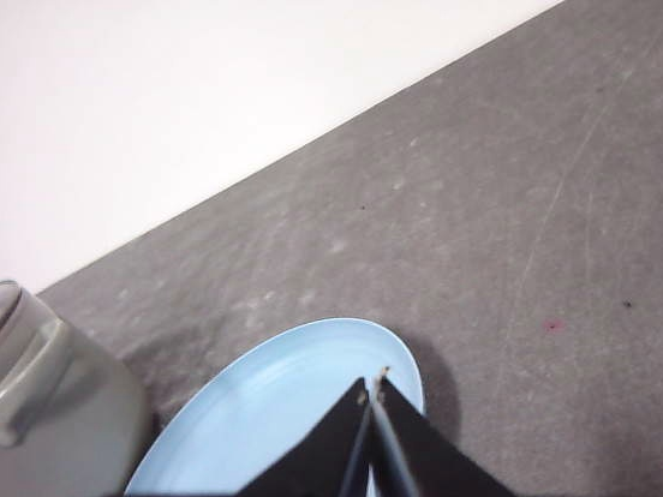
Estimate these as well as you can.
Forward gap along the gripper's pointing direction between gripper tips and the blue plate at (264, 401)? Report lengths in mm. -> 193
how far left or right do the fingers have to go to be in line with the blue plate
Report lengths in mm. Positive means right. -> -71
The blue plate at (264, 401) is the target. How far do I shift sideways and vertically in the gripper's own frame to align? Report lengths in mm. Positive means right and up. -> (-71, -129)
